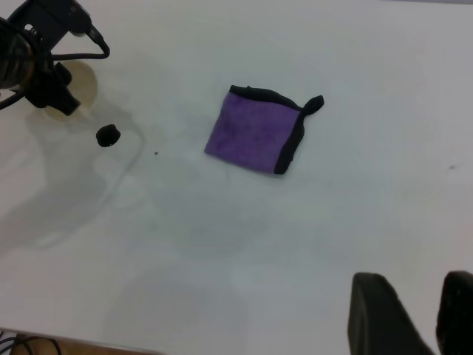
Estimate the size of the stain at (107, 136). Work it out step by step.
True size ≈ 2.9 cm
Endpoints: (98, 141), (117, 131)
Size in the image = √((117 − 98)² + (141 − 131)²) = 21 px
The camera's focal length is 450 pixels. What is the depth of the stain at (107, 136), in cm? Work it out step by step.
Distance = focal length × true size / size in the image = 450 × 2.9 / 21 = 62.1 cm
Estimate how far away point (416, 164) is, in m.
0.558
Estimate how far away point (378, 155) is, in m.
0.568
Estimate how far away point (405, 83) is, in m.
0.627
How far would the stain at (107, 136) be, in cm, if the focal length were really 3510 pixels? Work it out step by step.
Distance = focal length × true size / size in the image = 3510 × 2.9 / 21 = 484.7 cm
